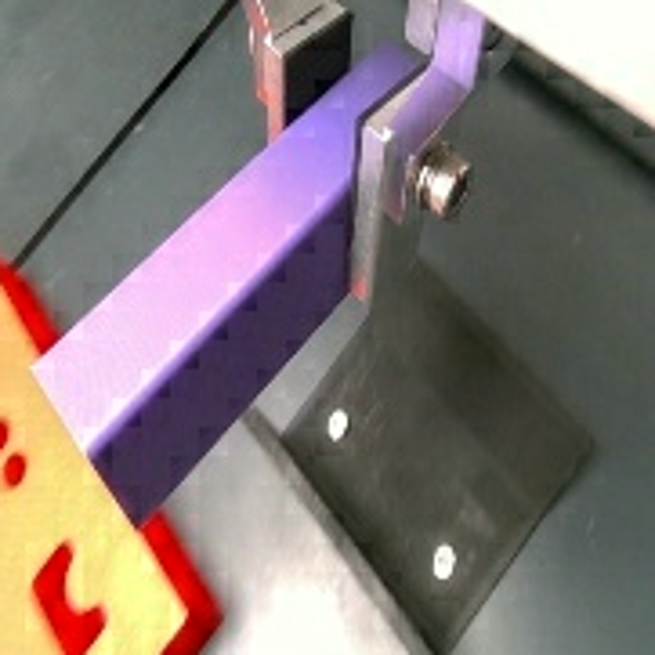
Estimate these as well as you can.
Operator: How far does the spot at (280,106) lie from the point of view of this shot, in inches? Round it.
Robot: 6 in, roughly.
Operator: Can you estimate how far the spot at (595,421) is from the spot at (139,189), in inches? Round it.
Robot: The distance is about 12 in.
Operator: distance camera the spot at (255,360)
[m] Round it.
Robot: 0.14 m or so.
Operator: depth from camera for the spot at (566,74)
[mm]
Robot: Around 334 mm.
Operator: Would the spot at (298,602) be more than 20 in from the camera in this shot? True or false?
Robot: False.
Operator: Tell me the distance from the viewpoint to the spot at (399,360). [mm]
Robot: Roughly 312 mm from the viewpoint.
